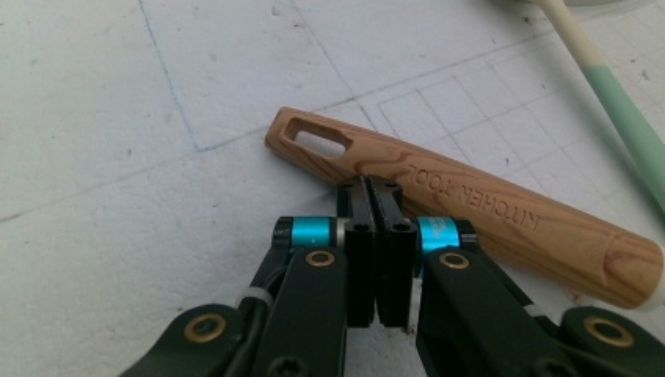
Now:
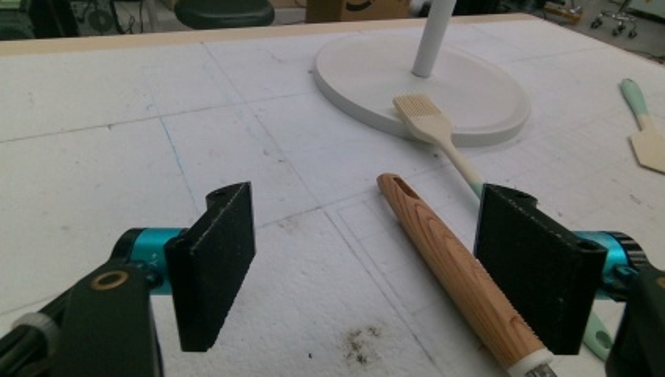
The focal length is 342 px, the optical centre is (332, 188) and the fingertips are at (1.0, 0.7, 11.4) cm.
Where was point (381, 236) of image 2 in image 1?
[443, 144]
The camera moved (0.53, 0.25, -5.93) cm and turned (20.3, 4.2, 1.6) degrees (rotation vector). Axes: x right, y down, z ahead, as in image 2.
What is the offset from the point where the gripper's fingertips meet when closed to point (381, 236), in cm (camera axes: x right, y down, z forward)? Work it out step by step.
Same point in image 1: (443, 144)
Lens distortion: small
Corrected for the turn = (443, 144) rotated by (-20.3, -4.2, -1.6) degrees = (418, 264)
Shift in x = 418 - 381 = 37 px
Pixels from centre = 418 - 332 = 86 px
Depth = (focal length * move right - pixels from centre * move ahead) / shift = (342 * 0.53 - 86 * (-5.93)) / 37 = (181.26 - (-509.98)) / 37 = 691.24 / 37 = 18.7 cm
Right of the camera = (x - centre x) * depth / focal length = (381 - 332) * 18.7 / 342 = 2.7 cm
Down from the camera = (y - centre y) * depth / focal length = (236 - 188) * 18.7 / 342 = 2.6 cm
Offset = (right, down, depth) - fingertips = (2.7, 2.6, 18.7) - (1.0, 0.7, 11.4) = (1.7, 1.9, 7.3) cm
Would closing now pinch that exact spot? no
